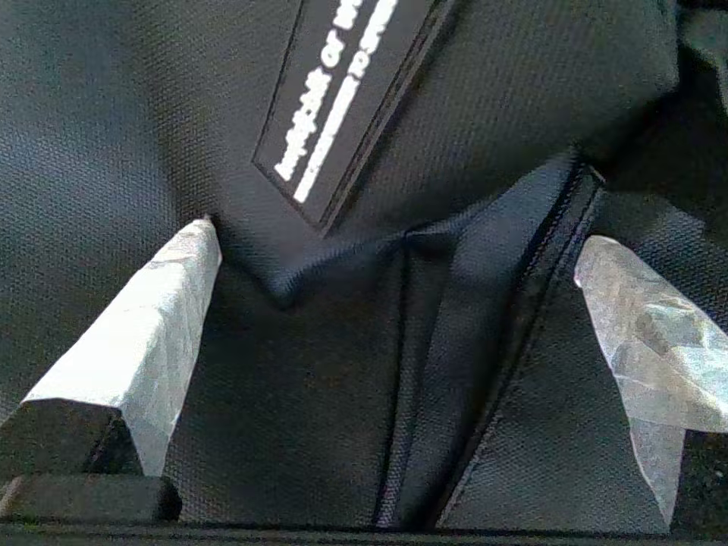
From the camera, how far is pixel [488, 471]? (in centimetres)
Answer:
11.4 cm
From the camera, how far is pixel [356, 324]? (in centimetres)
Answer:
11.4 cm
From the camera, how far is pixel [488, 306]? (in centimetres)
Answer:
11.1 cm
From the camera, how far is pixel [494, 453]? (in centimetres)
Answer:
11.4 cm
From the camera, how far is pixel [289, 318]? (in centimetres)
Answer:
11.6 cm
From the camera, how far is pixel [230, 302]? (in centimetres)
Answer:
11.7 cm
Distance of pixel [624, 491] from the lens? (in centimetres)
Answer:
10.9 cm
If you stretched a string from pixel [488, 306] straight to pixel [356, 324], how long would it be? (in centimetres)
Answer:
3.0 cm
